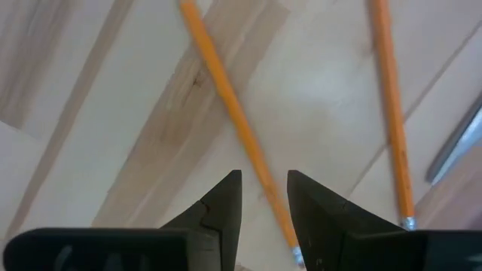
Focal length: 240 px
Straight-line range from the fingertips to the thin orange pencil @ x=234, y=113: 4.8 cm.
